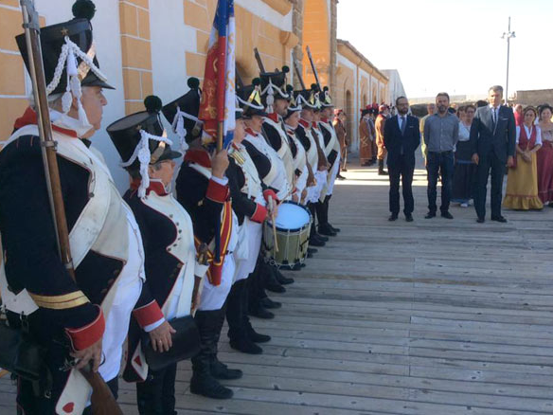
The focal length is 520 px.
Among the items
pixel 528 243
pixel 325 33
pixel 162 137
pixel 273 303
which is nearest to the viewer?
pixel 162 137

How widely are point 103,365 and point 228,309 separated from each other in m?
1.71

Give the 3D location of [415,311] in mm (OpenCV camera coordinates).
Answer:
(1167, 872, 4360)

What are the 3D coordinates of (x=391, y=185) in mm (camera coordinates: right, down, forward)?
(1730, -335, 7803)

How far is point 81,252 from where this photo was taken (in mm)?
1783

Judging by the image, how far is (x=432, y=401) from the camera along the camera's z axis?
2994 millimetres

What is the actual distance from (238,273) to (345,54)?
1609cm

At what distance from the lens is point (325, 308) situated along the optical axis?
4.50 metres

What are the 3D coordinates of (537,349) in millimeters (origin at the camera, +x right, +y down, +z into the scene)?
(1828, 992, 3610)

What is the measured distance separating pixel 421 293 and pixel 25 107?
357 centimetres

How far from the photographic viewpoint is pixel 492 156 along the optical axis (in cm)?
746

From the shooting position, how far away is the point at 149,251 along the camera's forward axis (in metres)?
2.44

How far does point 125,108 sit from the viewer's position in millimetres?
4301

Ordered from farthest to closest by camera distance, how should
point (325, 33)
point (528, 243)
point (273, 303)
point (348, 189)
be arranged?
point (325, 33)
point (348, 189)
point (528, 243)
point (273, 303)

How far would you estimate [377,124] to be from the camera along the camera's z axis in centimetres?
1364

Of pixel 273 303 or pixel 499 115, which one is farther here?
pixel 499 115

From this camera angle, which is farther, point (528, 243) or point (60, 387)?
point (528, 243)

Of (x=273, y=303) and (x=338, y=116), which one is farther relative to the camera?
(x=338, y=116)

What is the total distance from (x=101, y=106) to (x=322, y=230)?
5391 mm

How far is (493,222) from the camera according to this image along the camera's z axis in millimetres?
7742

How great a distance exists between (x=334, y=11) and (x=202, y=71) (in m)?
10.1

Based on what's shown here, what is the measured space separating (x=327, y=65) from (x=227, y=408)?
12662 millimetres

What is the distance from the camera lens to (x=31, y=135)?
1.70m
